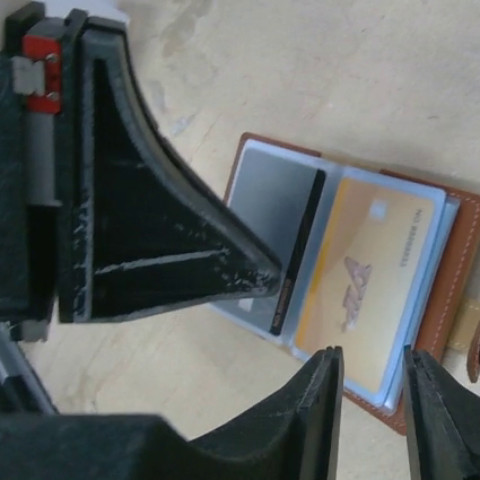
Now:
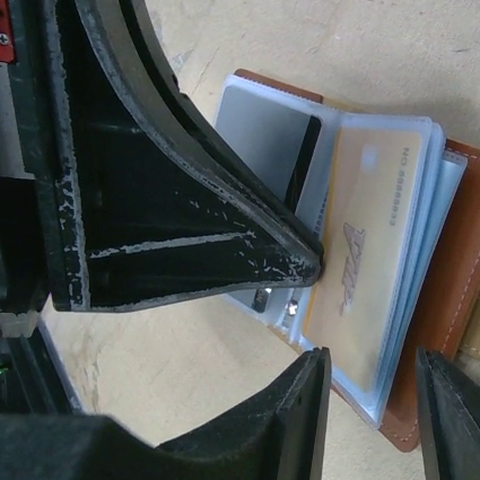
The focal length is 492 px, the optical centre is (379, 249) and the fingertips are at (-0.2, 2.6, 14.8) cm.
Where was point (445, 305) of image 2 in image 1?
[430, 311]
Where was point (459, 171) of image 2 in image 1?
[453, 211]
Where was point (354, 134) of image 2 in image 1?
[358, 184]
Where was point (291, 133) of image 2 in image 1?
[301, 185]
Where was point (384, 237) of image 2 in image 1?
[393, 274]
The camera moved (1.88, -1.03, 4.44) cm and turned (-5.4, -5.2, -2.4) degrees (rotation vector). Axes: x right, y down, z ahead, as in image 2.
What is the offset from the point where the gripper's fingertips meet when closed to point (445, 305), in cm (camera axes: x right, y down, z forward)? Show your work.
Same point in image 1: (430, 311)
Lens distortion: small
Corrected for the turn = (430, 311) rotated by (5.4, 5.2, 2.4) degrees = (473, 268)
Disparity in y = 268 - 305 = -37 px
Pixels from centre = 268 - 249 = 19 px
Depth = (focal length · move down - pixels from centre · move ahead) / disparity = (492 · (-1.03) - 19 · 4.44) / (-37) = (-506.76 - 84.36) / (-37) = -591.12 / (-37) = 16.0 cm
Right of the camera = (x - centre x) · depth / focal length = (445 - 379) · 16.0 / 492 = 2.1 cm
Down from the camera = (y - centre y) · depth / focal length = (305 - 249) · 16.0 / 492 = 1.8 cm
Offset = (right, down, depth) - fingertips = (2.1, 1.8, 16.0) - (-0.2, 2.6, 14.8) = (2.3, -0.8, 1.2) cm
Would the fingertips close on that exact spot? maybe
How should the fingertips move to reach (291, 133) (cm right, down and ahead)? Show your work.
Same point in image 1: (301, 185)
Lens distortion: small
Corrected for the turn = (301, 185) rotated by (5.4, 5.2, 2.4) degrees = (349, 136)
Disparity in x = 349 - 291 = 58 px
Pixels from centre = 349 - 379 = -30 px
Depth = (focal length · move right - pixels from centre · move ahead) / disparity = (492 · 1.88 - (-30) · 4.44) / 58 = (924.96 - (-133.2)) / 58 = 1058.16 / 58 = 18.2 cm
Right of the camera = (x - centre x) · depth / focal length = (291 - 379) · 18.2 / 492 = -3.3 cm
Down from the camera = (y - centre y) · depth / focal length = (133 - 249) · 18.2 / 492 = -4.3 cm
Offset = (right, down, depth) - fingertips = (-3.3, -4.3, 18.2) - (-0.2, 2.6, 14.8) = (-3.1, -6.9, 3.4) cm
Would the fingertips close on that exact spot? no
